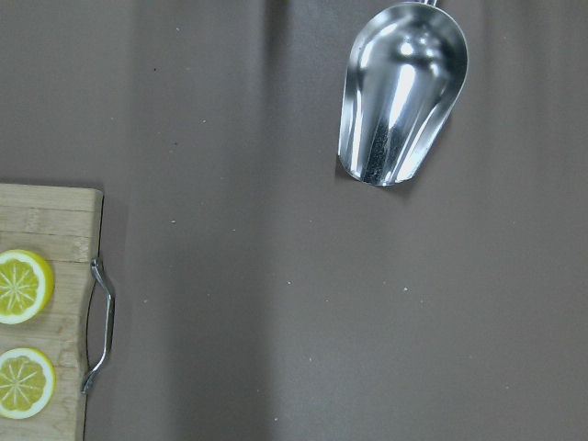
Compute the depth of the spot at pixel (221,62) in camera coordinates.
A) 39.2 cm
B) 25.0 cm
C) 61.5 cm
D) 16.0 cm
A

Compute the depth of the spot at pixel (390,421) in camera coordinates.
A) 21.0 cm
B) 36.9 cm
B

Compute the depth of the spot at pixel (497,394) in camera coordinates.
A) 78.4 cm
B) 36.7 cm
B

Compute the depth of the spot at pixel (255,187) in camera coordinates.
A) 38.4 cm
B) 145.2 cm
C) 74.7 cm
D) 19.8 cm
A

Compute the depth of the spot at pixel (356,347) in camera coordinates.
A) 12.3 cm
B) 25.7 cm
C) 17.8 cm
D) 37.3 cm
D

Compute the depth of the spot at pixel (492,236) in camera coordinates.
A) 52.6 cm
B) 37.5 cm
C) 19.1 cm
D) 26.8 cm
B

